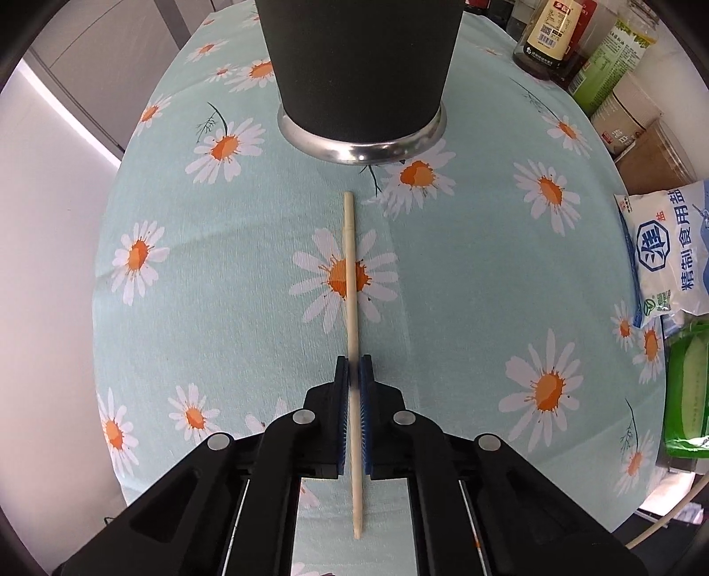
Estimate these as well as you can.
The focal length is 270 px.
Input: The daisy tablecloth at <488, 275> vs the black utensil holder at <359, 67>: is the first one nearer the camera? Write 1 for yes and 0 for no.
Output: 0
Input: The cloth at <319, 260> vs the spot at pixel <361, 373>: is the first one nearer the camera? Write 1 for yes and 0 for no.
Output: 0
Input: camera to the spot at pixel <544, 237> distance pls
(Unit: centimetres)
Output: 13.9 centimetres
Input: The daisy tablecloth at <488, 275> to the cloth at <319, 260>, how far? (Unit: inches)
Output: 3.5 inches
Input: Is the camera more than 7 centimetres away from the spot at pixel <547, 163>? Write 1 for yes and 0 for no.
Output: 1
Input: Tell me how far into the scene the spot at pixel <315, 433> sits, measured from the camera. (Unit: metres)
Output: 0.075 metres
